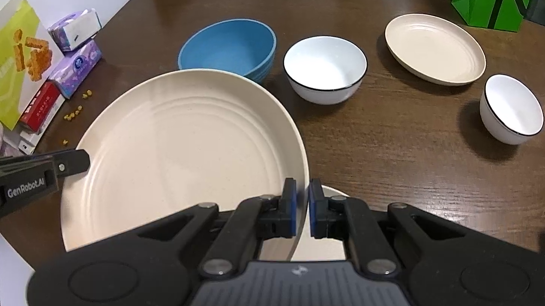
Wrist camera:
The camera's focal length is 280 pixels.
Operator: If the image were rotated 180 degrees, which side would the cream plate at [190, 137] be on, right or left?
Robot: Right
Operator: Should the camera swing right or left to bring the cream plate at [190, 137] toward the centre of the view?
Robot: Left
